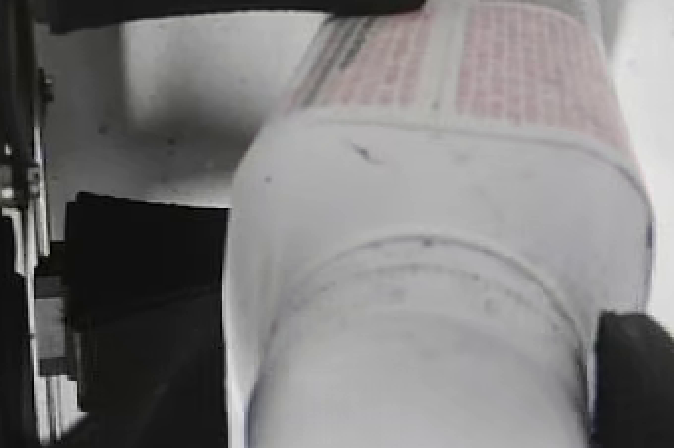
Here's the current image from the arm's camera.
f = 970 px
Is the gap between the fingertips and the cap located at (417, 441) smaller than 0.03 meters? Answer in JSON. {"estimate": true}
